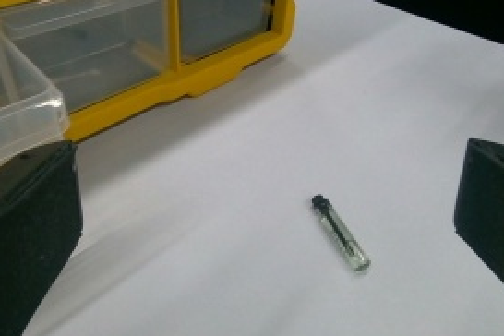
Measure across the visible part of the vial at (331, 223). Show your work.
True size ~ 5.0 cm
Edge pixels: (314, 198), (362, 268)
Apparent size = sqrt((362 - 314)**2 + (268 - 198)**2) = 85 px
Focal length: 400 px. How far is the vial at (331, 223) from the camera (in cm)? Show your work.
Distance = focal length * true size / apparent size = 400 * 5.0 / 85 = 23.5 cm
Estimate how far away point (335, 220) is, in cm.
23.9
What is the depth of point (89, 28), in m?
0.254
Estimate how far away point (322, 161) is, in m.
0.287
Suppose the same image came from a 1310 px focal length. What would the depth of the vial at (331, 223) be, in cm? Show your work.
Distance = focal length * true size / apparent size = 1310 * 5.0 / 85 = 77.1 cm
